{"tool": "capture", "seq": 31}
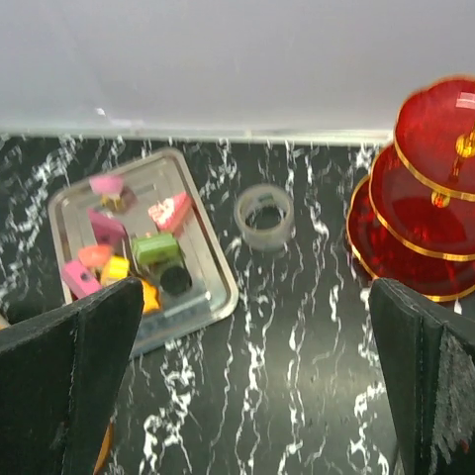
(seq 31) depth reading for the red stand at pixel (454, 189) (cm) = 37
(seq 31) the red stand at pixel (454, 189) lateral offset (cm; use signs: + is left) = -18
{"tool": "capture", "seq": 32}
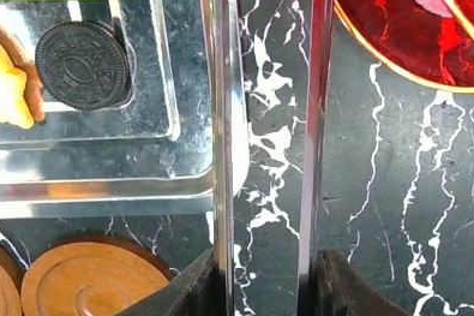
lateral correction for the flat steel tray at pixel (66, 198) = left
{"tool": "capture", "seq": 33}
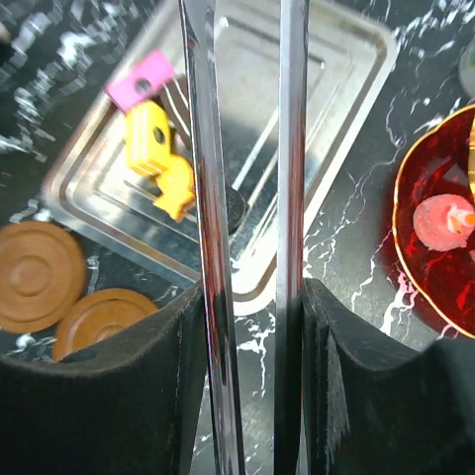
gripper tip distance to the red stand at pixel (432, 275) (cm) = 28
